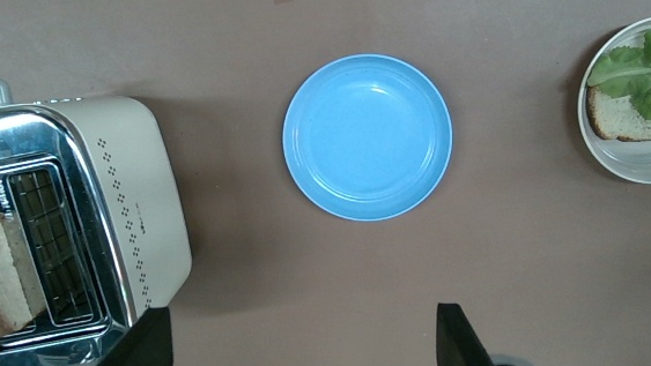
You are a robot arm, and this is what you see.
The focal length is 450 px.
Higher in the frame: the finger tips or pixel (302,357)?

The finger tips.

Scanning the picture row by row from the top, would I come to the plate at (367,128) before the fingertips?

Yes.

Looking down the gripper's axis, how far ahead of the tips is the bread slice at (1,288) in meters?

0.186 m.

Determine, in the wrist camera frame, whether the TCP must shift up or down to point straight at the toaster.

Up.

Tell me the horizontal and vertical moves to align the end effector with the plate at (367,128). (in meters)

Right 0.048 m; up 0.049 m.

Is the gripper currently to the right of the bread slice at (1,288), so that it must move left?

Yes.

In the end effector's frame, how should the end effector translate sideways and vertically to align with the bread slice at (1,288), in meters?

Left 0.258 m; down 0.069 m.

